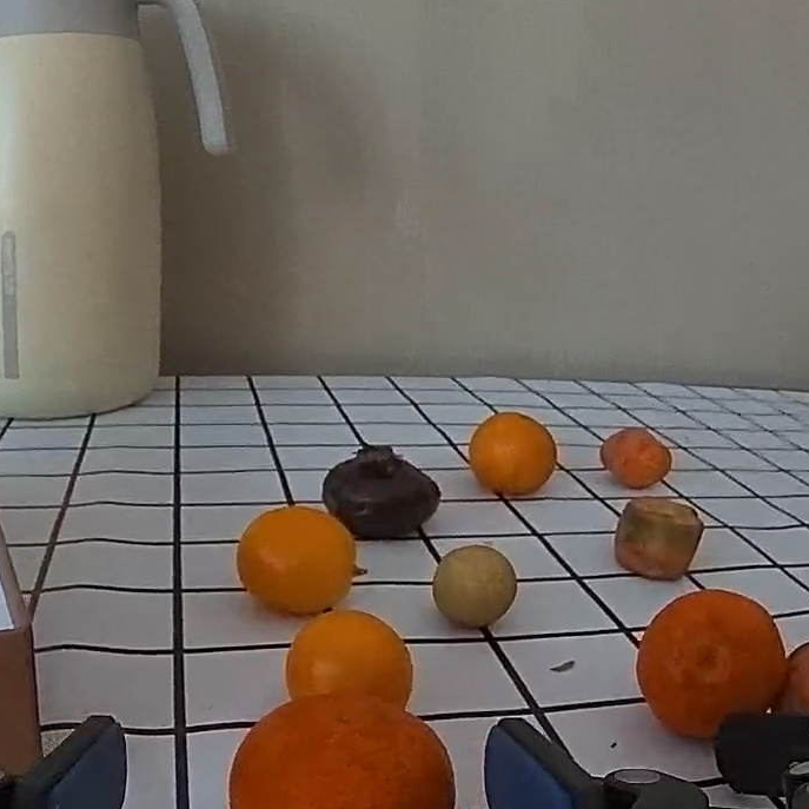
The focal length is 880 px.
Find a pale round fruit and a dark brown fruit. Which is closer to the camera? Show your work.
Pale round fruit: at (472, 584), depth ≈ 26.2 cm
Dark brown fruit: at (380, 491), depth ≈ 33.2 cm
Compare the depths: 26.2 < 33.2
Closer to the camera: pale round fruit
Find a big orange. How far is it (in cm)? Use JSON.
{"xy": [342, 791], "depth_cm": 15.0}
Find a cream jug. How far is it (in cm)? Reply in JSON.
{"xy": [48, 205], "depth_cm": 43.4}
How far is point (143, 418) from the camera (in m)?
0.485
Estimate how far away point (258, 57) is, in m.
0.547
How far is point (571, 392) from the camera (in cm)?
59.3
